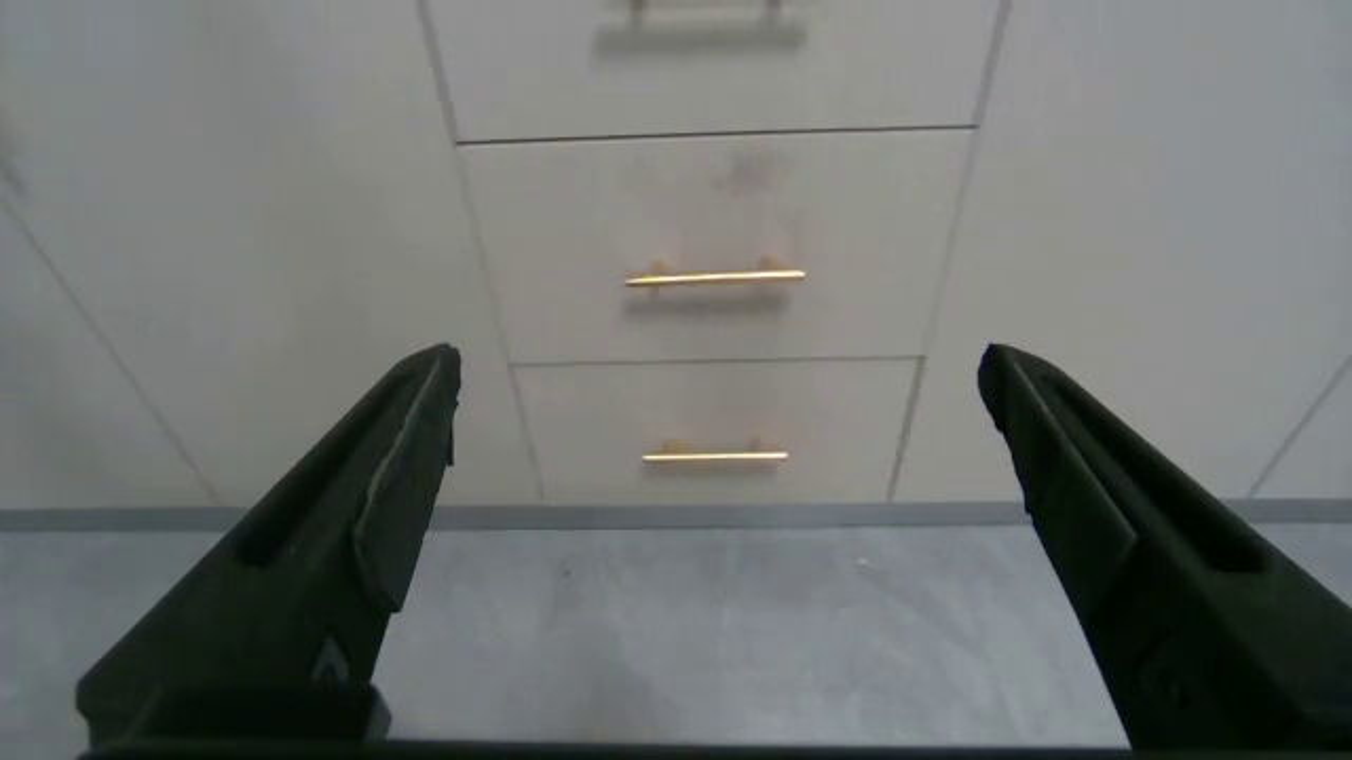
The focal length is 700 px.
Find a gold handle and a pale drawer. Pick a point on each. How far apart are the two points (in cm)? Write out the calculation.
Gold handle: pixel (772, 273), depth ≈ 63.1 cm
Pale drawer: pixel (824, 408), depth ≈ 75.9 cm
Offset in the image plane ≈ 14.9 cm
Depth offset = 75.9 - 63.1 = 12.8 cm
Straight-line distance = √(offset in the image plane² + depth offset²) = √(14.9² + 12.8²) = 19.6 cm
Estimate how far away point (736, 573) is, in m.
0.852
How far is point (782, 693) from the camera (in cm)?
74.9
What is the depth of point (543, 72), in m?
0.528
